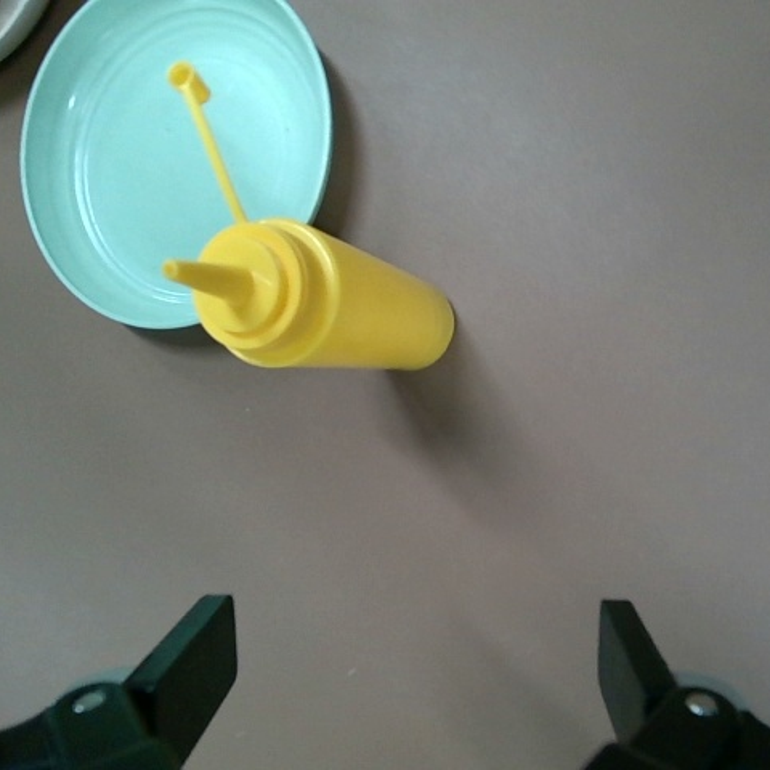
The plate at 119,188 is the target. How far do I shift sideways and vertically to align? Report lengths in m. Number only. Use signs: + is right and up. (-0.192, +0.154)
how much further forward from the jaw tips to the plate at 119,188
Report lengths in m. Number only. 0.224
